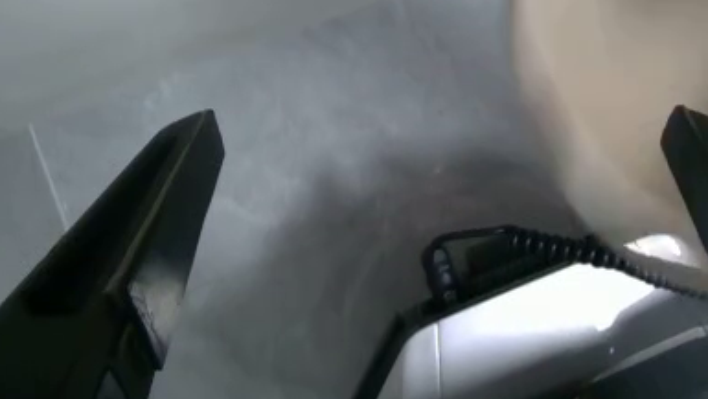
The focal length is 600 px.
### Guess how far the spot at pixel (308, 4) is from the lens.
55.6 centimetres

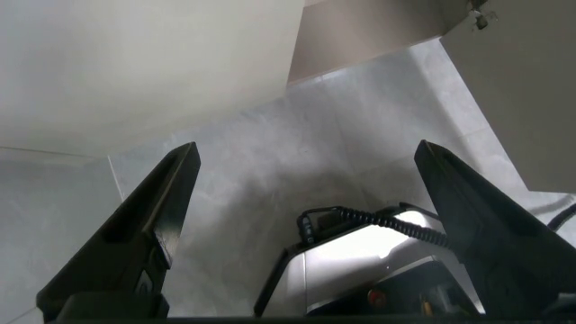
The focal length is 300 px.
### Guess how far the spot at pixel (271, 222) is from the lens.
71.7 centimetres

